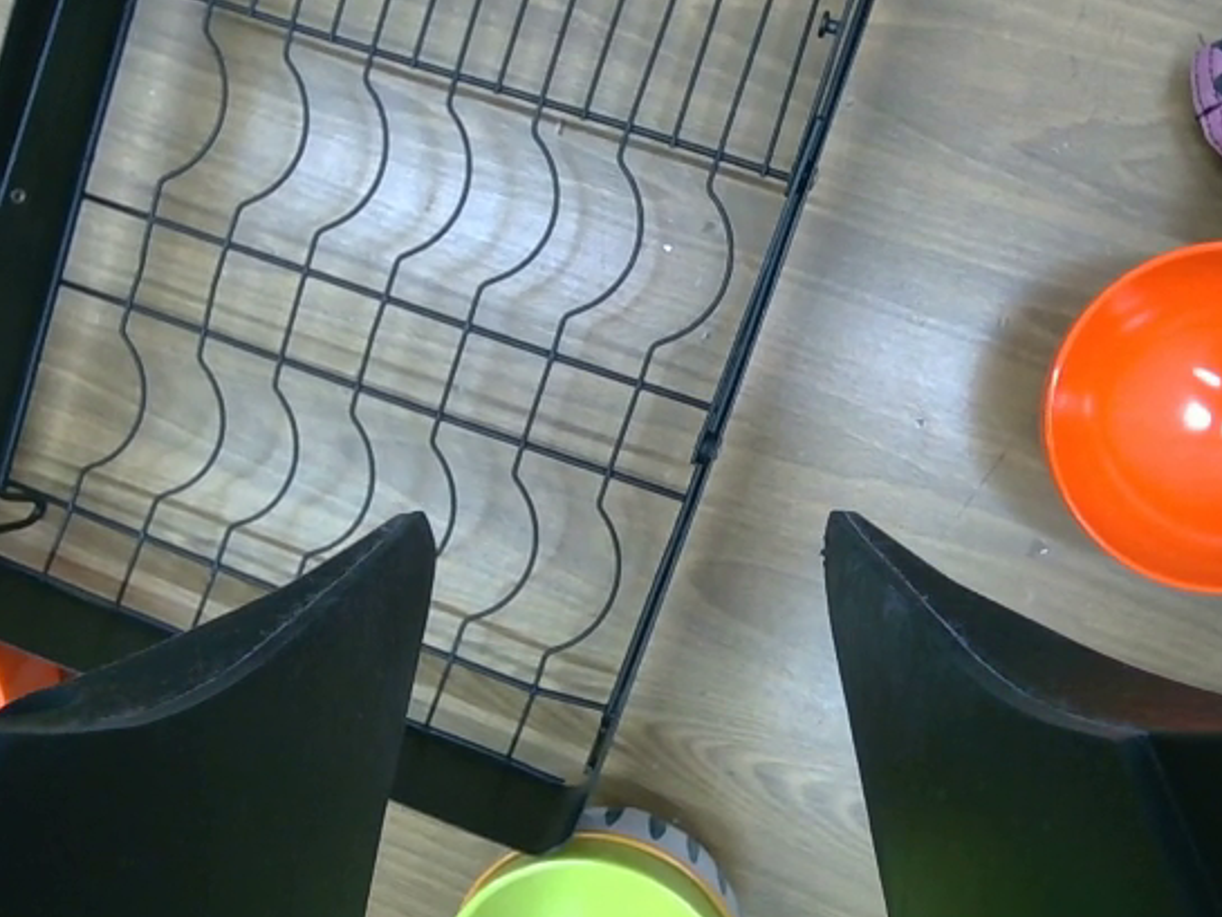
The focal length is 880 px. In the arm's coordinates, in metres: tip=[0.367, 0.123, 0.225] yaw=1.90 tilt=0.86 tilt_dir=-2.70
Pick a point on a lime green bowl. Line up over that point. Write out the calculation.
Lime green bowl: pixel (552, 904)
Where the gripper would land: (702, 465)
Gap right in the image ~ -0.057 m
Gap up in the image ~ -0.159 m
Image right, in the arm's axes = (cos(yaw), sin(yaw)) = (cos(1.90), sin(1.90)) = (-0.323, 0.946)
Image up, in the arm's axes = (-sin(yaw), cos(yaw)) = (-0.946, -0.323)
Move = gap right * image right + gap up * image up = -0.057 * (-0.323, 0.946) + (-0.159) * (-0.946, -0.323) = (0.169, -0.003) m
Target = tip + move = (0.367, 0.123) + (0.169, -0.003) = (0.536, 0.120) m
Distance to move = sqrt(0.169**2 + (-0.003)**2) = 0.169 m
Lined up already (within 0.02 m)? 0.169 >= 0.02, so no
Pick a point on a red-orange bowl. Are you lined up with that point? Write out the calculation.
Red-orange bowl: pixel (1209, 388)
Where the gripper would land: (702, 465)
Gap right in the image ~ 0.176 m
Gap up in the image ~ 0.024 m
Image right, in the arm's axes = (cos(yaw), sin(yaw)) = (cos(1.90), sin(1.90)) = (-0.323, 0.946)
Image up, in the arm's axes = (-sin(yaw), cos(yaw)) = (-0.946, -0.323)
Move = gap right * image right + gap up * image up = 0.176 * (-0.323, 0.946) + 0.024 * (-0.946, -0.323) = (-0.080, 0.159) m
Target = tip + move = (0.367, 0.123) + (-0.080, 0.159) = (0.287, 0.282) m
Distance to move = sqrt((-0.080)**2 + 0.159**2) = 0.178 m
Lined up (within 0.02 m)? 0.178 >= 0.02, so no
